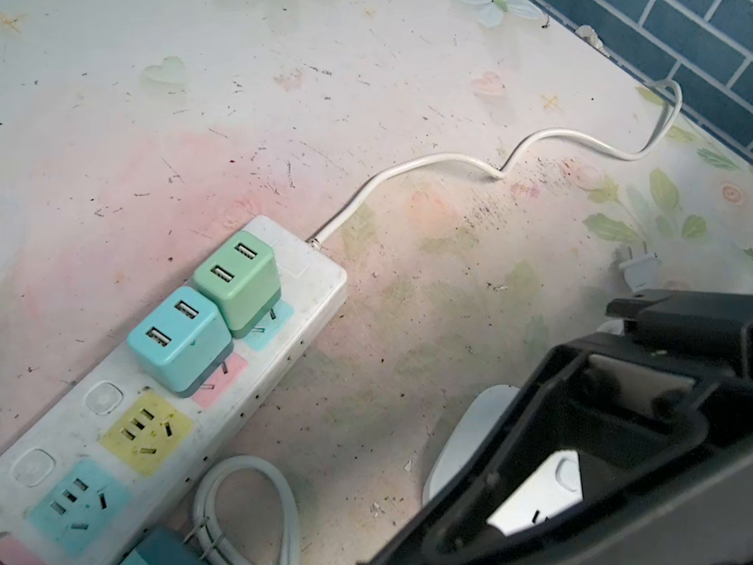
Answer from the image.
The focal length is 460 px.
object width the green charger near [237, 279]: 40 millimetres
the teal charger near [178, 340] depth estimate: 232 millimetres
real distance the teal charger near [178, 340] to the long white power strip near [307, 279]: 95 millimetres
